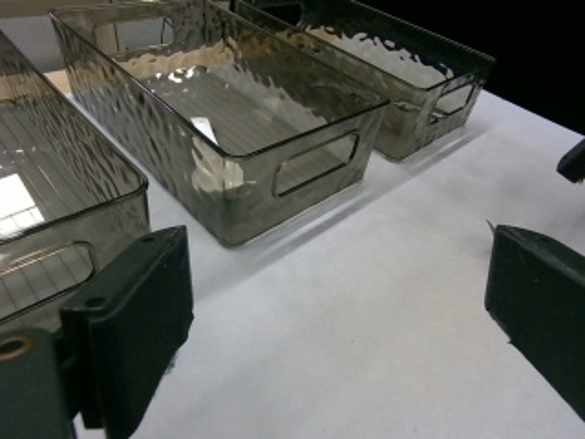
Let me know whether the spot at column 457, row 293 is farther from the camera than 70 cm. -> nope
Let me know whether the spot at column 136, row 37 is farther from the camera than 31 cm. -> yep
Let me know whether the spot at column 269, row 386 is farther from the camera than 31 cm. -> nope
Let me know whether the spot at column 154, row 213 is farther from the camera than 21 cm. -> yep
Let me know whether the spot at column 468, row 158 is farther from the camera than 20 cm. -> yep
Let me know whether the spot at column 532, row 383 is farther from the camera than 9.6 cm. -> yep
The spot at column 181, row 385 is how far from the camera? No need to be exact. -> 20 cm
